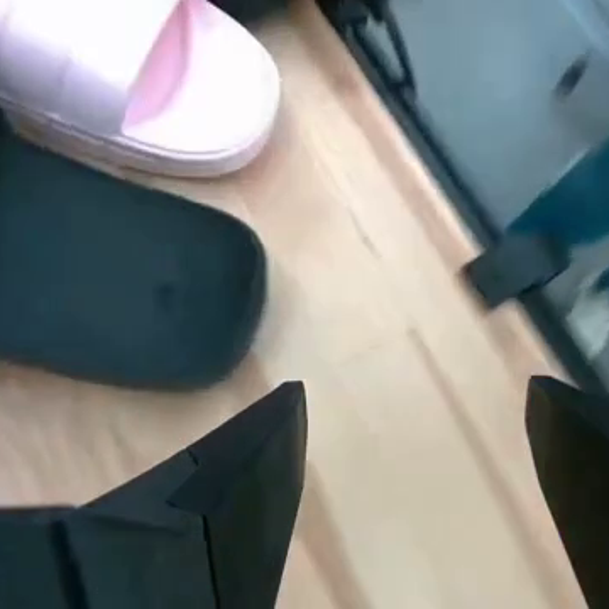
- If every pixel's x were replaced by width minus x, which side would the black slide at (32, 279) land on, left or right?
- right
- If the black slide at (32, 279) were pushed to the right in the image, would it end up nearer the photo's centre?
- yes
